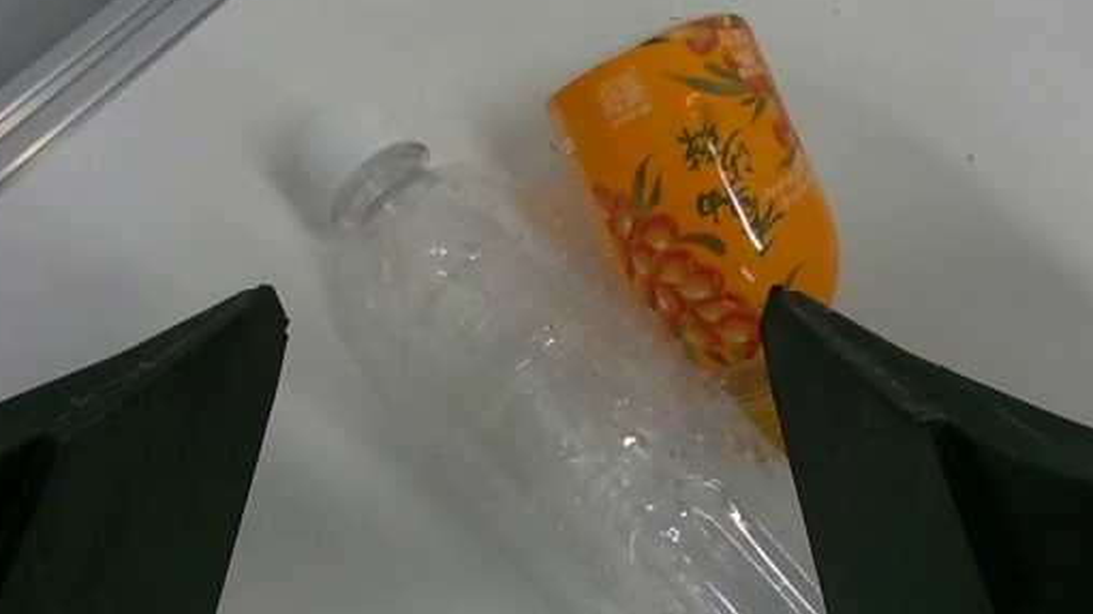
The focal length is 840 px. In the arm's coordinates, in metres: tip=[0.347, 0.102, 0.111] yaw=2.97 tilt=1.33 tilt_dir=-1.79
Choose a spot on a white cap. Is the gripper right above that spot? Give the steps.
White cap: pixel (343, 135)
Where the gripper would land: (491, 383)
Offset right in the picture: about -0.041 m
Offset up in the picture: about 0.068 m
Picture right, in the arm's axes = (cos(yaw), sin(yaw)) = (cos(2.97), sin(2.97)) = (-0.985, 0.171)
Picture up, in the arm's axes = (-sin(yaw), cos(yaw)) = (-0.171, -0.985)
Move = offset right * picture right + offset up * picture up = -0.041 * (-0.985, 0.171) + 0.068 * (-0.171, -0.985) = (0.029, -0.074) m
Goal = tip + move = (0.347, 0.102) + (0.029, -0.074) = (0.376, 0.028) m
Distance to move = sqrt(0.029^2 + (-0.074)^2) = 0.079 m
Lined up (within 0.02 m)? 0.079 >= 0.02, so no
